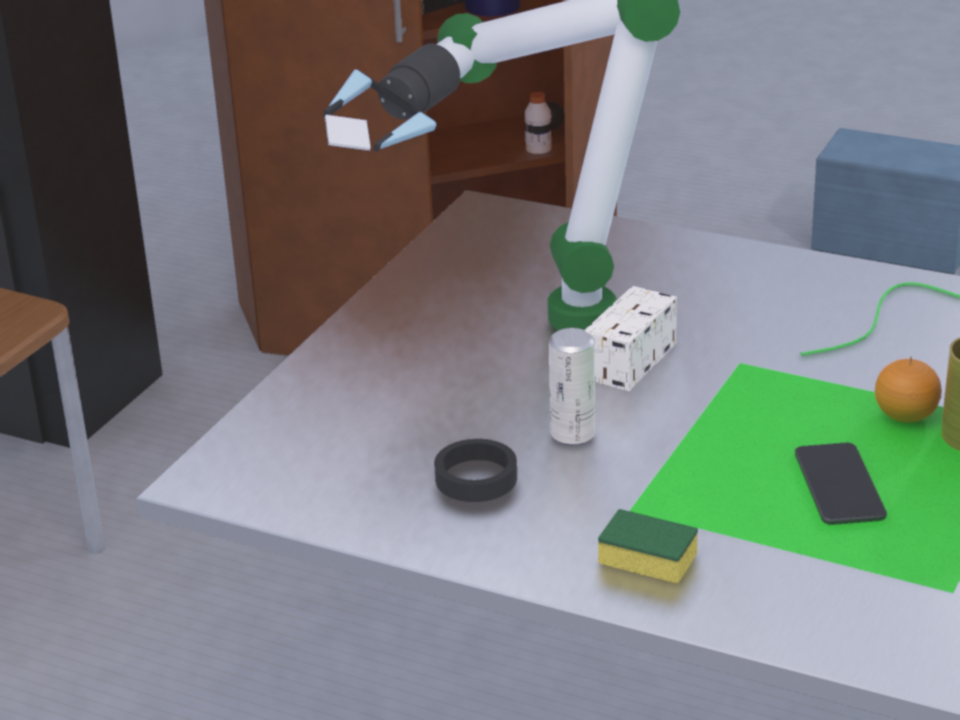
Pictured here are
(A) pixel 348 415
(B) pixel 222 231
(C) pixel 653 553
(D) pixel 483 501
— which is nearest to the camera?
(C) pixel 653 553

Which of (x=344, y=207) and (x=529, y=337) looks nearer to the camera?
(x=529, y=337)

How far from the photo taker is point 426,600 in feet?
10.102

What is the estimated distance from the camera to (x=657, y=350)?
7.951 feet

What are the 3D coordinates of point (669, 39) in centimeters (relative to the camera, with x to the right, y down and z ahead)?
(50.6, -85.6, 512.8)

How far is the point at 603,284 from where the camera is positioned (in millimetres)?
2470

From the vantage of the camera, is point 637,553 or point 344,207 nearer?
point 637,553

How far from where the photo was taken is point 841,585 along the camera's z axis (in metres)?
2.028

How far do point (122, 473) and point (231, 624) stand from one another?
19.81 inches

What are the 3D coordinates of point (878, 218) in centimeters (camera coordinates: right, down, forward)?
(82.1, -29.1, 395.6)

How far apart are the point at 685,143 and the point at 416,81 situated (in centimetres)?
222.8

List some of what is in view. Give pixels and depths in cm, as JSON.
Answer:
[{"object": "tile", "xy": [347, 132], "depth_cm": 233.6}, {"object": "sponge", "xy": [647, 545], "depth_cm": 204.2}]

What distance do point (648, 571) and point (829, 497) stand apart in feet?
0.808

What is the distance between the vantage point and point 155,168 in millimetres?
4542

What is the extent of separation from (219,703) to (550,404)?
90.1 cm

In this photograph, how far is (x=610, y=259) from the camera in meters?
2.453

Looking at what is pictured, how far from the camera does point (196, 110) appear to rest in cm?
483.3

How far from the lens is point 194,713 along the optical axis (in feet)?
9.400
